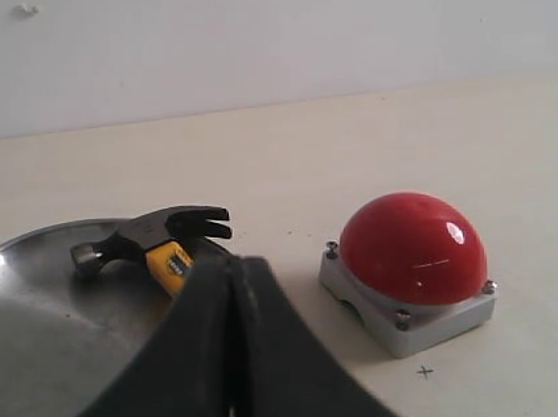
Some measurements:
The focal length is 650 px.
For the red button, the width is 8.4 centimeters.
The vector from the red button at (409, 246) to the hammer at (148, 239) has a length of 16.9 centimeters.
